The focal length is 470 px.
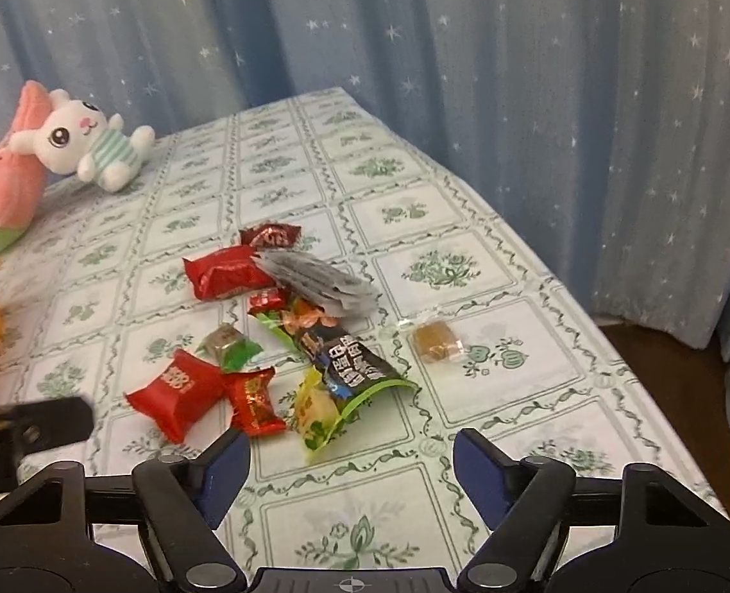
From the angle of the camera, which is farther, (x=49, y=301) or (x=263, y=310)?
(x=49, y=301)

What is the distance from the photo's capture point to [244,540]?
20.5 cm

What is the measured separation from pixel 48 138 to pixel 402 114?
2.007 feet

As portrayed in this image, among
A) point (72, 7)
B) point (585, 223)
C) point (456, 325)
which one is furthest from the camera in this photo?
point (585, 223)

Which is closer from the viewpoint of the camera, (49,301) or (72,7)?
(49,301)

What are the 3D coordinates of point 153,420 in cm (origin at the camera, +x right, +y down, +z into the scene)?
(-12.1, 7.0, 25.0)

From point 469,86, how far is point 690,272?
0.737m

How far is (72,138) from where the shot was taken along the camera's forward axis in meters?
0.514

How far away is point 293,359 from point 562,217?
0.774 meters

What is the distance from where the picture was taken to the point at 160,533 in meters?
0.063

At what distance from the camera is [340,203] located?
430 mm

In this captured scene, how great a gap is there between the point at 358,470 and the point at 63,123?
1.887 feet

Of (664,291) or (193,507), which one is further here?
(664,291)

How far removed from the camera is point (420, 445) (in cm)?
23.3

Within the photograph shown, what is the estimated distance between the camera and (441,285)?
1.062ft

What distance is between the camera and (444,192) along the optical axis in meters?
0.419

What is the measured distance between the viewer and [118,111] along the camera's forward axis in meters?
0.783

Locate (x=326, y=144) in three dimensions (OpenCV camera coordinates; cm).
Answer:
(-4.4, -17.8, 54.2)

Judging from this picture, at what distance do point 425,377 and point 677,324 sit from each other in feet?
3.884

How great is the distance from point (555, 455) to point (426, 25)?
76.1 centimetres

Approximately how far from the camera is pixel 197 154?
61.2cm

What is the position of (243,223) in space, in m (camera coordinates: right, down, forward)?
(-0.111, -0.068, 0.429)

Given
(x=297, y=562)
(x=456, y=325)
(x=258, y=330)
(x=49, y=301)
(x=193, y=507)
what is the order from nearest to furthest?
(x=193, y=507) < (x=297, y=562) < (x=456, y=325) < (x=258, y=330) < (x=49, y=301)
